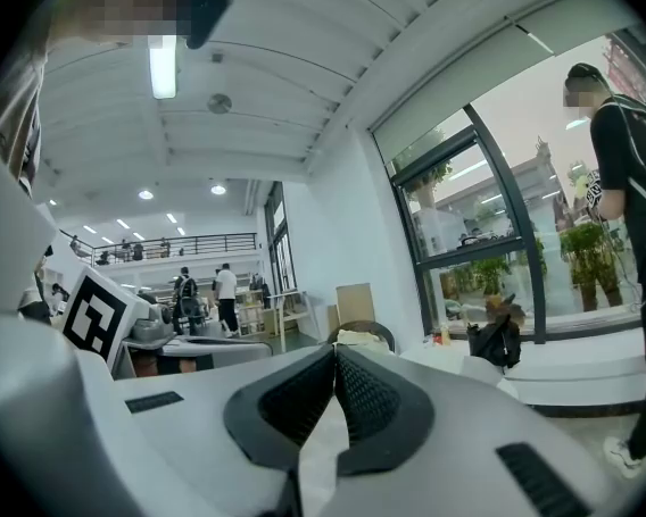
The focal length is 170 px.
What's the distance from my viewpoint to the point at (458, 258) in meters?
around 1.1 m

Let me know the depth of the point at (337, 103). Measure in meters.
around 1.6 m

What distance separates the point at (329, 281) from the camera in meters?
around 2.3 m

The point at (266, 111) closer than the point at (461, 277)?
no

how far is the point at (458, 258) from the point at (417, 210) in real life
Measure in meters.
around 0.6 m

